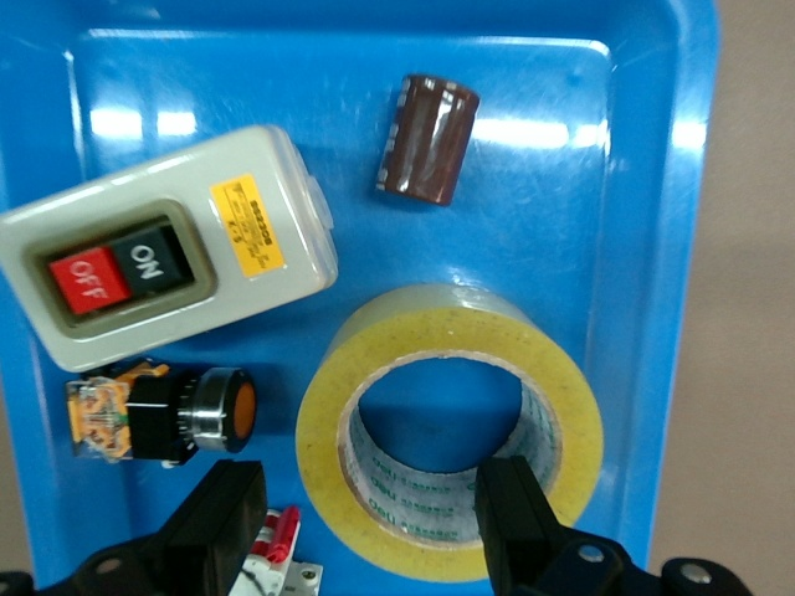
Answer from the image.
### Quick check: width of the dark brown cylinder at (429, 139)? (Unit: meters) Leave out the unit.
0.028

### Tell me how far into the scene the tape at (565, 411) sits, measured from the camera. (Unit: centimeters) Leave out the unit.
17.2

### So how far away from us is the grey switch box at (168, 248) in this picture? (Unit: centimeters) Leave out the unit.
14.9

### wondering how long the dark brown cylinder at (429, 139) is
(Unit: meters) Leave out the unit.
0.042

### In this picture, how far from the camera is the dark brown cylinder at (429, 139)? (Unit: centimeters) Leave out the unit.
17.2

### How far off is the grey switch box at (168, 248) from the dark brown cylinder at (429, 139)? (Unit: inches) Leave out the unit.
3.7

